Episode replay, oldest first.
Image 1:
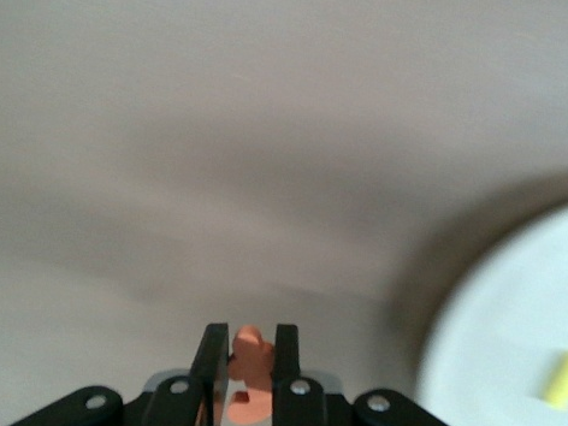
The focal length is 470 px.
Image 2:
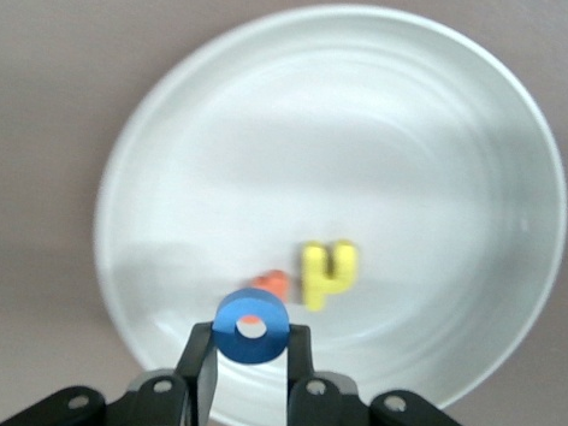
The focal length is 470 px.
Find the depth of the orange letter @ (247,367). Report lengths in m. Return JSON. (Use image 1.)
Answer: {"result_m": 0.144}
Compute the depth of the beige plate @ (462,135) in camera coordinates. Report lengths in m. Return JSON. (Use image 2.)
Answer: {"result_m": 0.205}
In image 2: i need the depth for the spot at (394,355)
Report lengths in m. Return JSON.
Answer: {"result_m": 0.241}
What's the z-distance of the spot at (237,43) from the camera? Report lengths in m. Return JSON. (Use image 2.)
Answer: {"result_m": 0.170}
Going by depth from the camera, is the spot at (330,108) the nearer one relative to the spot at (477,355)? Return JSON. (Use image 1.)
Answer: {"result": true}
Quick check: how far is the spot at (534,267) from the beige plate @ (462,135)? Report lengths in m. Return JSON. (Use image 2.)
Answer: {"result_m": 0.070}
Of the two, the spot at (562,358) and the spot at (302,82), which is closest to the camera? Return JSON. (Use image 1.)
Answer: {"result": "spot at (302,82)"}
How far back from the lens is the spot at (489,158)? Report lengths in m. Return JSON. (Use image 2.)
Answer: {"result_m": 0.206}
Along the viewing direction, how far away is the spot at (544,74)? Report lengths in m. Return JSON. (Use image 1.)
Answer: {"result_m": 0.204}
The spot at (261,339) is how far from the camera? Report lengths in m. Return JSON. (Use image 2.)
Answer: {"result_m": 0.153}
